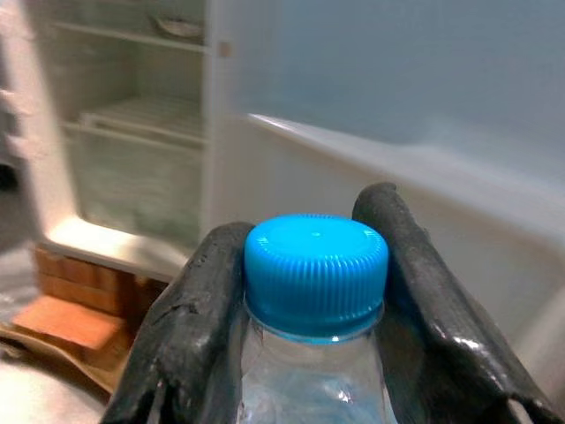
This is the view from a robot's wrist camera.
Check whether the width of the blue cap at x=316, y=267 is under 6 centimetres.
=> yes
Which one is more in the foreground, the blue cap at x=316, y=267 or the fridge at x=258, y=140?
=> the blue cap
